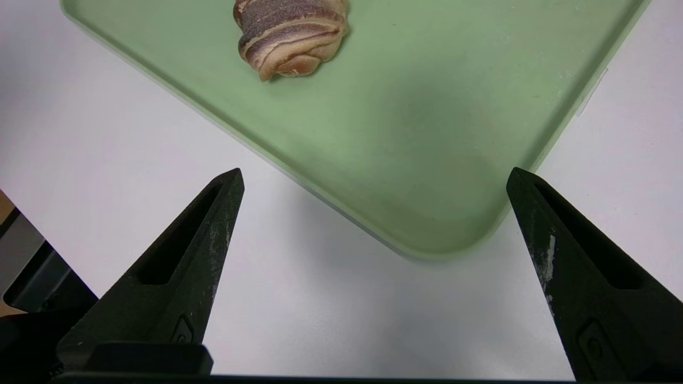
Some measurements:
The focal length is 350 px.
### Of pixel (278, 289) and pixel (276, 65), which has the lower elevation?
Pixel (278, 289).

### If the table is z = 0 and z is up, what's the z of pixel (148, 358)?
14.5 cm.

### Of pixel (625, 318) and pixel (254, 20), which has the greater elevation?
Pixel (625, 318).

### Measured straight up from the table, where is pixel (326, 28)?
3.3 cm.

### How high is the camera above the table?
19.3 cm.

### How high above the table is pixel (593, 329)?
10.8 cm.

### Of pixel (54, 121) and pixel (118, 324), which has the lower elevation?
Pixel (54, 121).

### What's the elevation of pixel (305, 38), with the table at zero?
3.6 cm.

